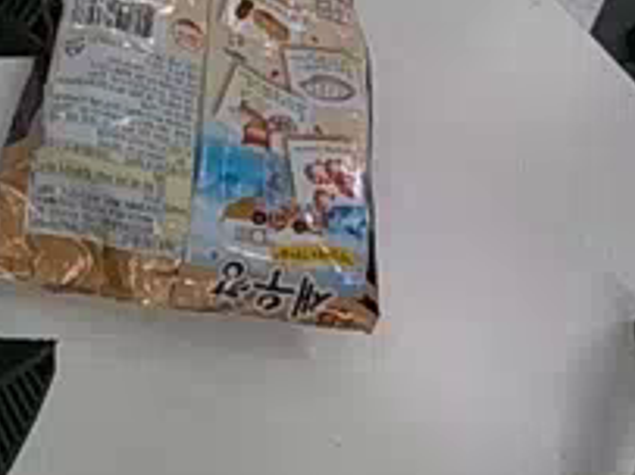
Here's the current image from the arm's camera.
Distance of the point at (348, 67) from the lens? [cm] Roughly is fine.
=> Somewhere near 34 cm.
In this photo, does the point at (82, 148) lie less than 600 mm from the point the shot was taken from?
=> Yes.
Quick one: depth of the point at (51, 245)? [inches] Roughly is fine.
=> Approximately 10 in.
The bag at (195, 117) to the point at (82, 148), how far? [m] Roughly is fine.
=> Just about 0.05 m.
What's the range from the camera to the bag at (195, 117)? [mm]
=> That's 281 mm.
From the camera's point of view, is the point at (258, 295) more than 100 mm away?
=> Yes.
